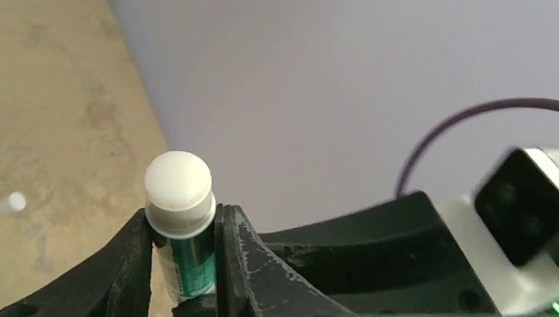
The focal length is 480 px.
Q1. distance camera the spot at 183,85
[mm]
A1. 837 millimetres.

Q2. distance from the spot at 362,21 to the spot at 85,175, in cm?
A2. 46.9 centimetres.

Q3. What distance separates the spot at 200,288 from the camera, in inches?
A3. 6.2 inches.

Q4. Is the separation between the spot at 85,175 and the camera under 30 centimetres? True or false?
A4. False.

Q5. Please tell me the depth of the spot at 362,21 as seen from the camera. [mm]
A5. 745 millimetres.

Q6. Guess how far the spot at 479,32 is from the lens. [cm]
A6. 70.6 centimetres.

